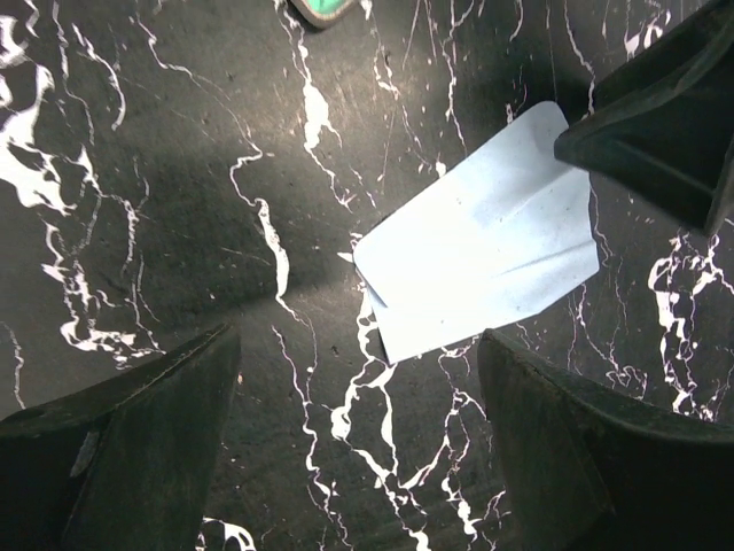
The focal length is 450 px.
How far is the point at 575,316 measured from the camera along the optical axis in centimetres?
27.2

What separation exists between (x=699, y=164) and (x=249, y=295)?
19.9 centimetres

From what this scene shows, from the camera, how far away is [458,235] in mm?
240

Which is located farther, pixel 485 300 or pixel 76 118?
pixel 485 300

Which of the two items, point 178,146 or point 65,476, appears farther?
point 178,146

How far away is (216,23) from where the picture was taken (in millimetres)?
190

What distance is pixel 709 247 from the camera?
283mm

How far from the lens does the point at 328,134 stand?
0.21 metres

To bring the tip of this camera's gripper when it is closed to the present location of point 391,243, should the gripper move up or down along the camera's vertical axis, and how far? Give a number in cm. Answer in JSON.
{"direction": "up", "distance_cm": 3.7}

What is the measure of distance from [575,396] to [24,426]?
3.67 inches

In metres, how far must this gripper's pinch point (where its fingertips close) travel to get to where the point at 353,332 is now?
0.09

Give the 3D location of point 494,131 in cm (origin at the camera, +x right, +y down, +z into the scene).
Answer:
(7.0, -7.6, 23.1)

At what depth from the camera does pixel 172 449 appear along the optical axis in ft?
0.32

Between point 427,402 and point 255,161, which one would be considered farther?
point 427,402

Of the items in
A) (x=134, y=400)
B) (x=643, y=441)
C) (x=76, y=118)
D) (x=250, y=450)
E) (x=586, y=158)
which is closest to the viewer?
(x=643, y=441)

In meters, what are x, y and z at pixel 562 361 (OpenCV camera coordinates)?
(0.127, 0.051, 0.278)

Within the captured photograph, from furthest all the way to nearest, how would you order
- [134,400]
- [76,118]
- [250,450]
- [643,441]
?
[250,450], [76,118], [134,400], [643,441]

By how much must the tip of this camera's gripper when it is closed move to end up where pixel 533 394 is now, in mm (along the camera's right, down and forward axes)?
(40, 6, -51)

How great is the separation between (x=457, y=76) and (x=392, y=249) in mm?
91

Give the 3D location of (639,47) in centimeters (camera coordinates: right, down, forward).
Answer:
(15.0, -12.4, 23.8)

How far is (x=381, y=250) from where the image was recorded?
232 mm

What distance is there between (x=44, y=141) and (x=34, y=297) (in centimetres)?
6.9

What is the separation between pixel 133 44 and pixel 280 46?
6.0 centimetres

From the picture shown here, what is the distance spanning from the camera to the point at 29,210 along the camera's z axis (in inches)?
7.50

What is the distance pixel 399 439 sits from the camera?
0.26 m

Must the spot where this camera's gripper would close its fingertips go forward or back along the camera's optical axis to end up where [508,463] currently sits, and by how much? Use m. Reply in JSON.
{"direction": "back", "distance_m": 0.035}

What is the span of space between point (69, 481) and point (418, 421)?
22.1 centimetres
